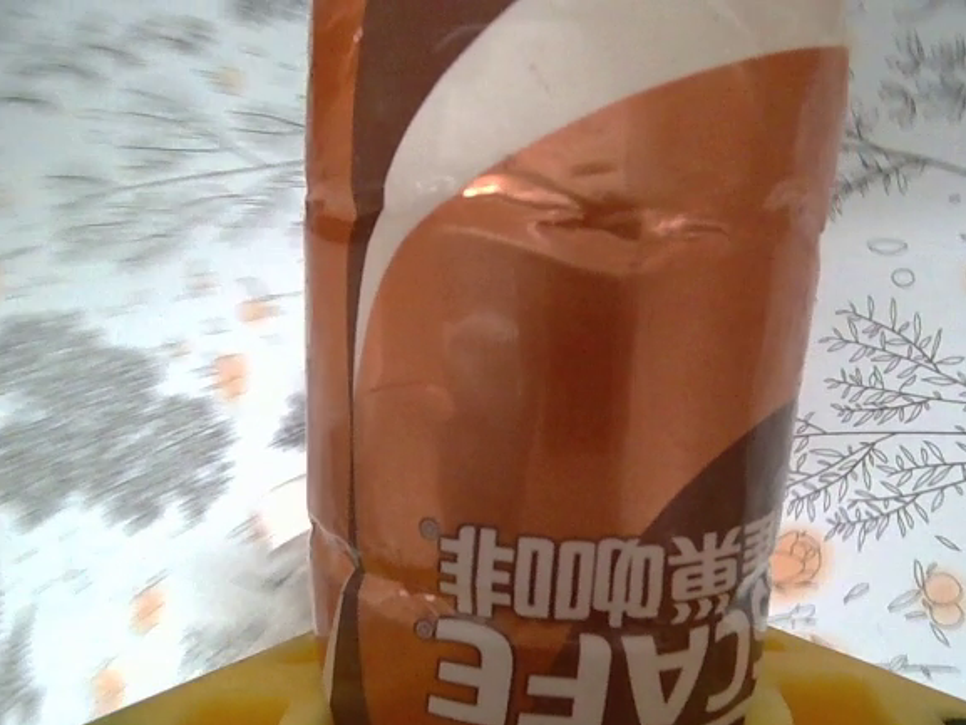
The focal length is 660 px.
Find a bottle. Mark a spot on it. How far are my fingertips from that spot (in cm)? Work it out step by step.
Where the fingertips would meet: at (527, 650), depth ≈ 9.3 cm
Bottle: at (565, 385), depth ≈ 5.1 cm
Forward = object depth − fingertip depth = 5.1 − 9.3 = -4.2 cm
Right of the fingertips ≈ 0.2 cm
Down from the fingertips ≈ -3.7 cm
Total distance = √(forward² + right² + down²) = √((-4.2)² + 0.2² + (-3.7)²) = 5.6 cm
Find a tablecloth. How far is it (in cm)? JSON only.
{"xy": [933, 385], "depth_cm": 20.1}
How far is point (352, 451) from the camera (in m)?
0.060
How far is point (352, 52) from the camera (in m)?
0.057
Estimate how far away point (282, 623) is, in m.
0.241
